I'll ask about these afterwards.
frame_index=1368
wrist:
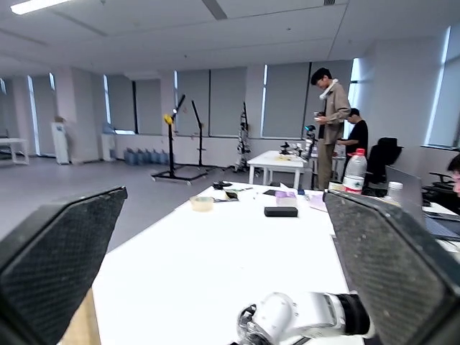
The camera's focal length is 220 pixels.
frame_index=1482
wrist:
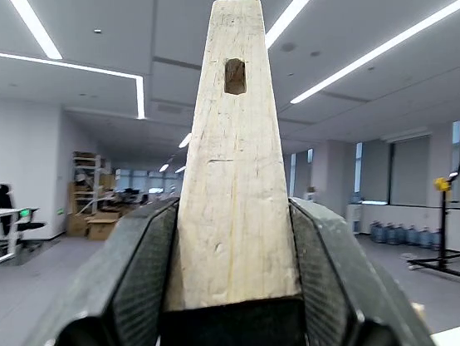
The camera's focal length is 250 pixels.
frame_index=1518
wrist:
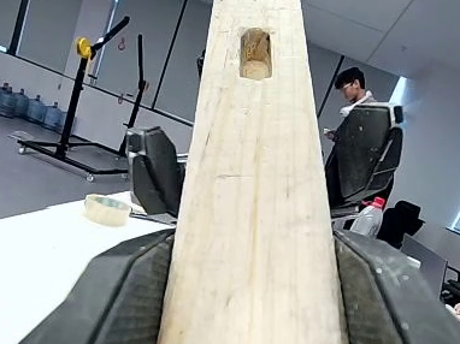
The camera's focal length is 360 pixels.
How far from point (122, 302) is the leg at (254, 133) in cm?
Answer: 6.6
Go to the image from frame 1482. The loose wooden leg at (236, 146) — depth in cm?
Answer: 10.4
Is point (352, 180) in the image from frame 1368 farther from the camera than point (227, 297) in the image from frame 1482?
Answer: Yep
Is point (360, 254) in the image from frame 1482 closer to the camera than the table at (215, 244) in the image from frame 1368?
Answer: Yep
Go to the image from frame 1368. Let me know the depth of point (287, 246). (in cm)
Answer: 75.3
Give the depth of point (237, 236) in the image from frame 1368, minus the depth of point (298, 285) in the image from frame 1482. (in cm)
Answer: 72.2
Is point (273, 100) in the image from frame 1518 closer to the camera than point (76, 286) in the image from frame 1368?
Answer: Nope
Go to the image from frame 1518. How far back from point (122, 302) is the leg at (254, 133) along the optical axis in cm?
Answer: 5.0
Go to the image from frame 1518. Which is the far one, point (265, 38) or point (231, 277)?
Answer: point (265, 38)
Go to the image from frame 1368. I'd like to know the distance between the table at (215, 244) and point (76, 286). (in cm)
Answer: 69.4
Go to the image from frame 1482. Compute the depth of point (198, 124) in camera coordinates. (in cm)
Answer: 11.2
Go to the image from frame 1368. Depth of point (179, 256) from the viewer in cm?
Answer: 66.1
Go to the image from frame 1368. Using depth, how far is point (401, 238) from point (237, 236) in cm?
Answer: 76.1
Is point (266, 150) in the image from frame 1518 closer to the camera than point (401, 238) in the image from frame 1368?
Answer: Nope
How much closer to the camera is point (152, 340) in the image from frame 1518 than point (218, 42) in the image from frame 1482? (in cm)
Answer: 6.5
